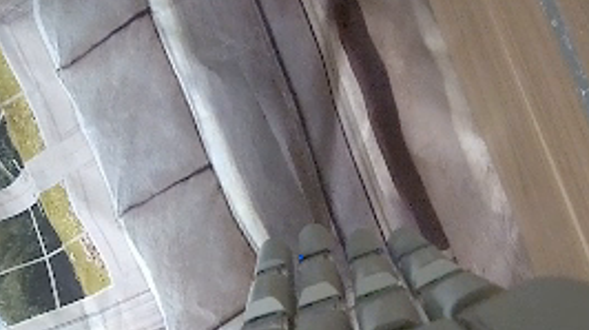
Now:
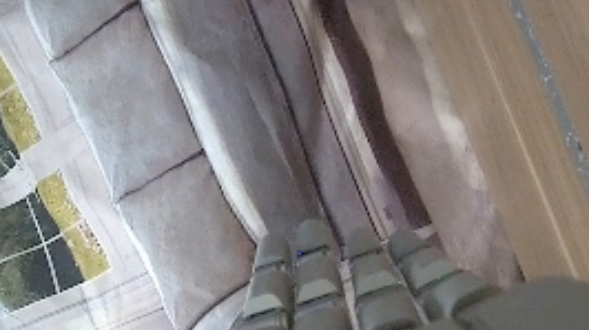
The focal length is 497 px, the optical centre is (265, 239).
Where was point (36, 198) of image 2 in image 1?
[39, 209]
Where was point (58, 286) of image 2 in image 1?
[58, 301]
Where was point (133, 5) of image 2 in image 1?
[143, 14]
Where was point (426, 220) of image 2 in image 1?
[444, 244]
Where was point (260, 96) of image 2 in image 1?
[271, 109]
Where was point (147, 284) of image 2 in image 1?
[148, 302]
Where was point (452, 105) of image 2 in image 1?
[474, 122]
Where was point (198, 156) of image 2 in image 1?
[205, 169]
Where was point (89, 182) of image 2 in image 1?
[93, 194]
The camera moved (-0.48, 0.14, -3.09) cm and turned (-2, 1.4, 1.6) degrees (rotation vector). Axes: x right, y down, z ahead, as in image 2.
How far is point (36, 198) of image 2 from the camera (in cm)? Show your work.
Same point in image 1: (39, 209)
Lens distortion: small
Without the rotation = (39, 209) rotated by (2, -1.4, -1.6) degrees = (23, 198)
Disparity in x = 23 − 36 = -13 px
Pixels from centre = 23 − 265 = -242 px
Depth = (focal length × move right − pixels from centre × move ahead) / disparity = (497 × (-0.48) − (-242) × (-3.09)) / (-13) = (-238.56 − 747.78) / (-13) = -986.34 / (-13) = 75.9 cm
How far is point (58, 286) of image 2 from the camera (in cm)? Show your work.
Same point in image 1: (58, 301)
Lens distortion: small
Without the rotation = (58, 301) rotated by (2, -1.4, -1.6) degrees = (46, 290)
Disparity in x = 46 − 58 = -12 px
Pixels from centre = 46 − 265 = -219 px
Depth = (focal length × move right − pixels from centre × move ahead) / disparity = (497 × (-0.48) − (-219) × (-3.09)) / (-12) = (-238.56 − 676.71) / (-12) = -915.27 / (-12) = 76.3 cm
